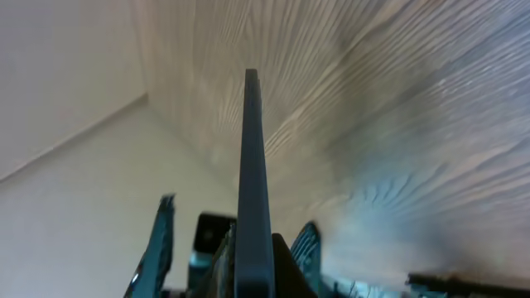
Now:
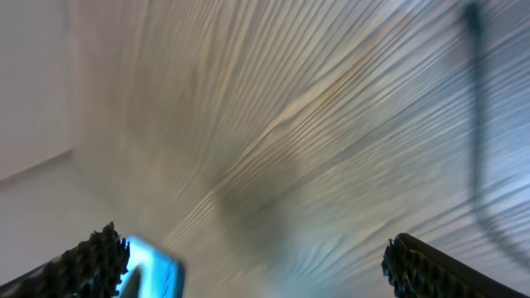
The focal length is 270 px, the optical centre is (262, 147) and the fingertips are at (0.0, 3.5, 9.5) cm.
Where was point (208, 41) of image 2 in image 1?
out of view
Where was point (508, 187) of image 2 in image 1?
out of view
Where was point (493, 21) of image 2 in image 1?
out of view
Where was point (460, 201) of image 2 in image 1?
out of view
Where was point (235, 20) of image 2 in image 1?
out of view
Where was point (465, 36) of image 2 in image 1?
out of view
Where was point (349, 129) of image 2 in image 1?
[481, 19]
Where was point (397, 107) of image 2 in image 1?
out of view
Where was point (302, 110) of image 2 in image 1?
[404, 8]
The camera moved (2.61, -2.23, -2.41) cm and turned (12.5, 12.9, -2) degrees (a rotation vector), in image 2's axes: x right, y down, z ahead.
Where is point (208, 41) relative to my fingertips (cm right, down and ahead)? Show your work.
Same point in image 1: out of view, so can't triangulate
Estimated depth ≈ 30.5 cm
Right of the camera ≈ -6.2 cm
Down from the camera ≈ -12.1 cm
Offset = (right, down, depth) − fingertips = (-6.2, -12.1, 30.5) − (0.0, 3.5, 9.5) = (-6.2, -15.6, 21.0) cm
Is that point where the fingertips would close? no
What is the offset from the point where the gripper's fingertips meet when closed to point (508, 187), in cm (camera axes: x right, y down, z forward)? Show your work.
Same point in image 1: out of view, so can't triangulate
Estimated depth ≈ 21.3 cm
Right of the camera ≈ 19.6 cm
Down from the camera ≈ 3.2 cm
Offset = (right, down, depth) − fingertips = (19.6, 3.2, 21.3) − (0.0, 3.5, 9.5) = (19.6, -0.3, 11.8) cm
Is that point where the fingertips would close? no
